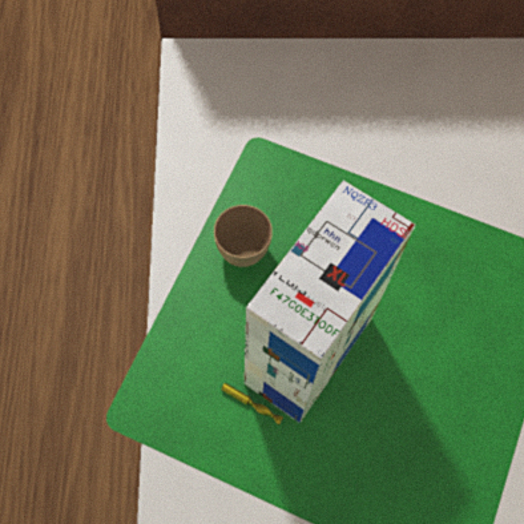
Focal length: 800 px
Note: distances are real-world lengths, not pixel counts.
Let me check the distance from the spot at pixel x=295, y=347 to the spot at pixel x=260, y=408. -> approximately 9 inches
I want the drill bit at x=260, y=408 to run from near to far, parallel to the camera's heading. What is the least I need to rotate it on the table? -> approximately 64 deg
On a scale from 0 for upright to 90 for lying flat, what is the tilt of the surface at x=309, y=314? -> approximately 90 deg
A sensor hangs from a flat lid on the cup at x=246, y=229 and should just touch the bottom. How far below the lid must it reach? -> approximately 2 inches
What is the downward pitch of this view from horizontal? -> approximately 67 deg
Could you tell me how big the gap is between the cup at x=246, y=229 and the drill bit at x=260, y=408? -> approximately 5 inches
